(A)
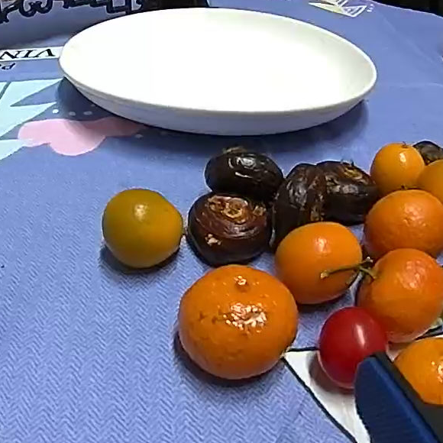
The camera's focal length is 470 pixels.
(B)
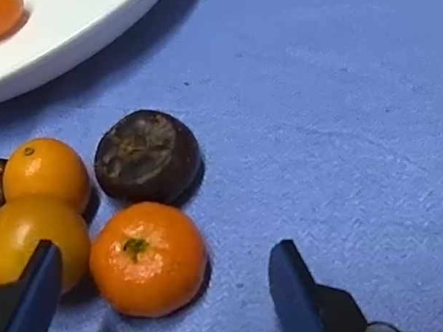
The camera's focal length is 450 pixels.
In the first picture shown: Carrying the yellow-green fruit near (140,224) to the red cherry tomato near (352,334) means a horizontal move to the right in the frame.
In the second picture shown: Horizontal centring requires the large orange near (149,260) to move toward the right.
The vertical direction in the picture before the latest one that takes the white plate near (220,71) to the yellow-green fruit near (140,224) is down.
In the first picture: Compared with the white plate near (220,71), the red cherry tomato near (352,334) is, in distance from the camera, closer.
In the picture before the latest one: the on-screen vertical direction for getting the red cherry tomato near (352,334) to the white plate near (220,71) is up
